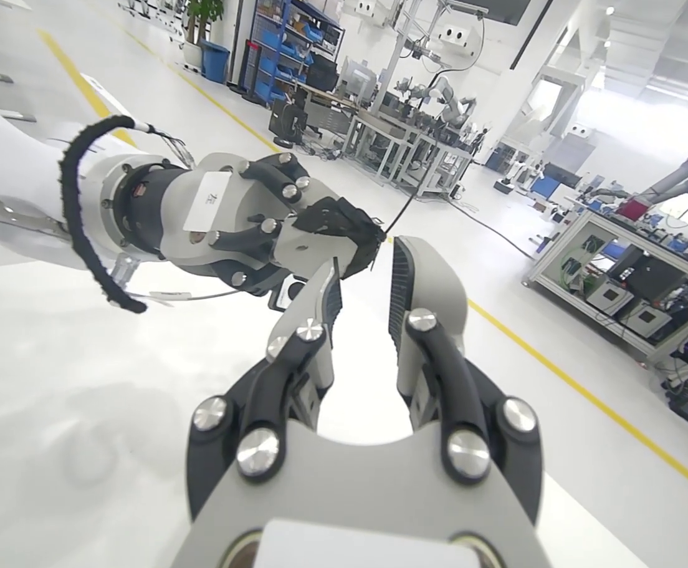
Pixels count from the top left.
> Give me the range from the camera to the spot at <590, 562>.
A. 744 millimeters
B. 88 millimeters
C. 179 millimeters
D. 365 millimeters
D.
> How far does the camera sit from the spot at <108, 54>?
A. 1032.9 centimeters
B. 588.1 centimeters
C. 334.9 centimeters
C.
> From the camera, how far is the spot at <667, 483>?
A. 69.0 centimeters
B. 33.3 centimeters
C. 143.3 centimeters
C.
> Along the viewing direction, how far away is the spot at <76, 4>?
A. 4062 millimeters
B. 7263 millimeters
A.
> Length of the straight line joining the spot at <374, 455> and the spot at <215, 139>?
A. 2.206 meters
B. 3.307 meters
B.
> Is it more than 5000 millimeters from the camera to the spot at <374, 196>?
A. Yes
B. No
B.
